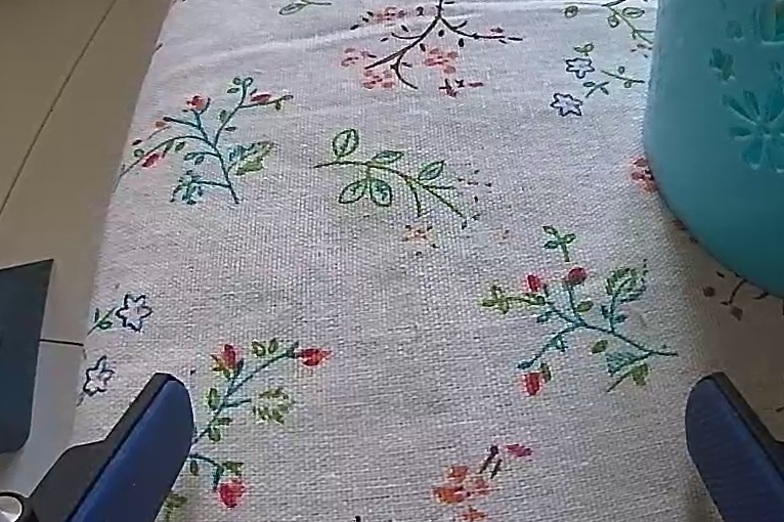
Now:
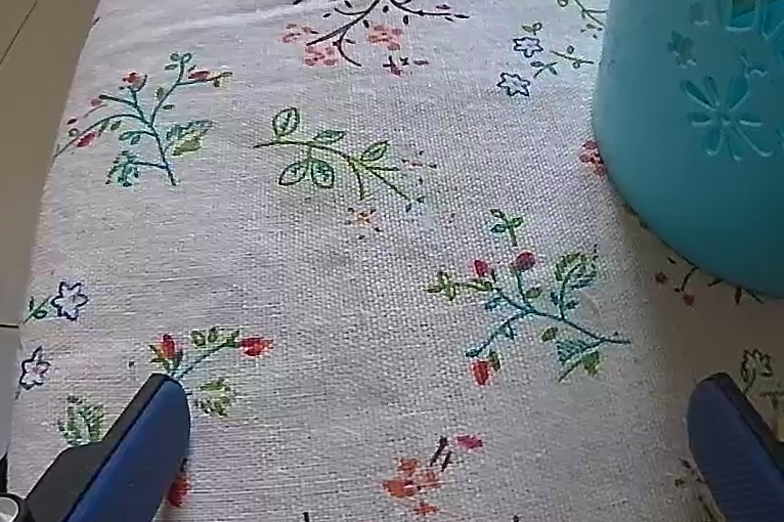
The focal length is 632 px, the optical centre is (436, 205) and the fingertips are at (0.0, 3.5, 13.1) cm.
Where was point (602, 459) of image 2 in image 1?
[646, 468]
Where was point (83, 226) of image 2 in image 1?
[147, 242]
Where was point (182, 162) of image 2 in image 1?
[244, 181]
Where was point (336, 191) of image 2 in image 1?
[393, 210]
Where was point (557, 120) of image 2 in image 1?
[607, 138]
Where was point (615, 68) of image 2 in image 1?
[661, 85]
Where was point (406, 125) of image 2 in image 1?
[461, 145]
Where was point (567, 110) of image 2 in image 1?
[617, 128]
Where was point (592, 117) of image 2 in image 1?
[642, 134]
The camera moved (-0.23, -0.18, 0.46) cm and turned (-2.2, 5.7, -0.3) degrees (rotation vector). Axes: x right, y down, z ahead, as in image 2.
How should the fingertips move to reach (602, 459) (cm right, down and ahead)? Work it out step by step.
Same point in image 1: (646, 468)
Lens distortion: too large to triangulate
Depth ≈ 11.5 cm
Right of the camera ≈ 3.3 cm
Down from the camera ≈ 5.1 cm
From the fingertips = (right, down, depth) − fingertips = (3.3, 5.1, 11.5) − (0.0, 3.5, 13.1) = (3.3, 1.6, -1.6) cm
Would the fingertips close on that exact spot? maybe
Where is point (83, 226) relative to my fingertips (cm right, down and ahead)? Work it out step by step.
Same point in image 1: (147, 242)
Lens distortion: too large to triangulate
Depth ≈ 13.6 cm
Right of the camera ≈ -8.6 cm
Down from the camera ≈ 0.5 cm
From the fingertips = (right, down, depth) − fingertips = (-8.6, 0.5, 13.6) − (0.0, 3.5, 13.1) = (-8.6, -3.0, 0.5) cm
Would the fingertips close on that exact spot? no
